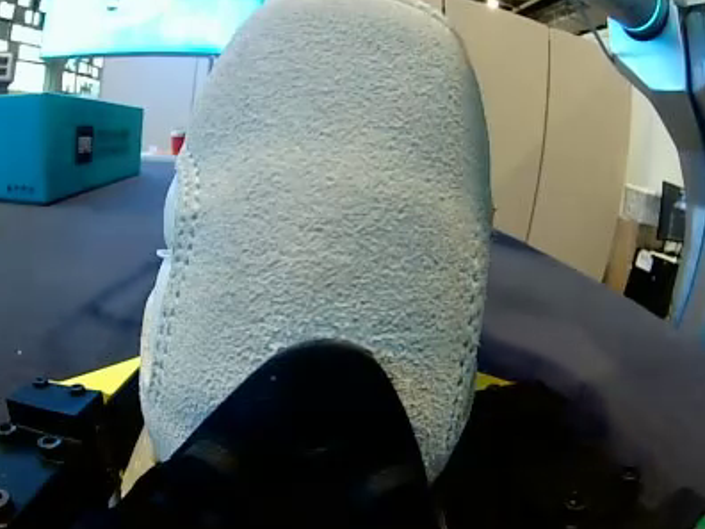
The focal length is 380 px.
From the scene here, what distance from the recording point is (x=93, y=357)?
13.5 cm

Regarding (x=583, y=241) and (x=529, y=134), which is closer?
(x=529, y=134)

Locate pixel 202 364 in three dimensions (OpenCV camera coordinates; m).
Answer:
(-0.032, 0.023, 0.076)

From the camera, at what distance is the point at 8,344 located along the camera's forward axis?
0.117 meters

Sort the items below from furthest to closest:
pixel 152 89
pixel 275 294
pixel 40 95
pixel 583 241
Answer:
pixel 583 241 > pixel 152 89 > pixel 40 95 > pixel 275 294

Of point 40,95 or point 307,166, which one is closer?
point 307,166

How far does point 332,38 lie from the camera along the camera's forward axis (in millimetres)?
78

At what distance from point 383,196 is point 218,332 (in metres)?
0.046

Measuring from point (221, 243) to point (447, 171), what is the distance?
5.5 centimetres

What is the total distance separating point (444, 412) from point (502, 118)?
2445mm

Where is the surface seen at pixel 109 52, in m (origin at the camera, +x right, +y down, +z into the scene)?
(-0.993, -0.877, 1.144)

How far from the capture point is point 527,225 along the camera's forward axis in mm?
2406

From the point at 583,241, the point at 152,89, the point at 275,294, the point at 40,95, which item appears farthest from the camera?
the point at 583,241

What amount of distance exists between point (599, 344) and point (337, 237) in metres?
0.238

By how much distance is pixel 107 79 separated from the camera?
6.621 feet

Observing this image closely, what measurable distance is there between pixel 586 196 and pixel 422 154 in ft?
9.423

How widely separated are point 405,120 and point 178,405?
8.4 centimetres

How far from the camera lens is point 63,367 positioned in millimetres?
121

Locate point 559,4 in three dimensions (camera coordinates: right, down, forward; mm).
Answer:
(3006, -3278, 3606)

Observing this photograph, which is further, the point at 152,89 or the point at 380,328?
the point at 152,89

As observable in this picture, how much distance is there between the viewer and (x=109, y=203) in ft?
1.305

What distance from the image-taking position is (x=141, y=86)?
208.8 cm

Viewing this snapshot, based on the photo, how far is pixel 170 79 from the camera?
6.900ft
